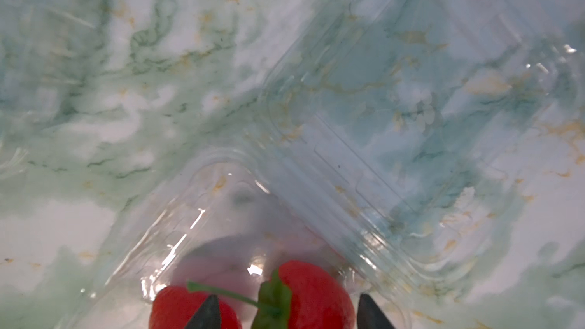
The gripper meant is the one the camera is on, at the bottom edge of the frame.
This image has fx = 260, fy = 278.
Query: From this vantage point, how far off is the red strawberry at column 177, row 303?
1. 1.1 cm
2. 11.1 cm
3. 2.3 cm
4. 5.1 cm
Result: 2
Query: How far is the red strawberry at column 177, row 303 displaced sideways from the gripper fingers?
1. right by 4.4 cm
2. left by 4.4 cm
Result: 2
